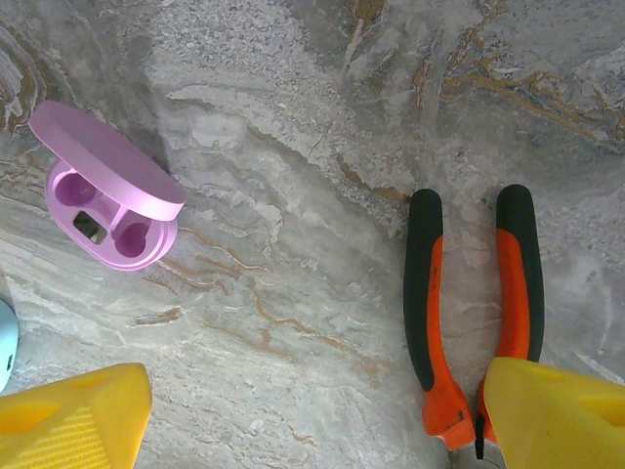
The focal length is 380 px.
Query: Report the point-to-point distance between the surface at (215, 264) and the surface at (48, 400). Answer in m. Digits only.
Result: 0.107
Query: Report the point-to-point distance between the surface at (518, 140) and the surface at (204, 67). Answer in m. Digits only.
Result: 0.138
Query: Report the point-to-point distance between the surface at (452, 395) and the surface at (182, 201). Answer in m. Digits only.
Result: 0.132
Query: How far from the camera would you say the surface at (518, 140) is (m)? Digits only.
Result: 0.159
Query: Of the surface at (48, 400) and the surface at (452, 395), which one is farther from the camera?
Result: surface at (452, 395)
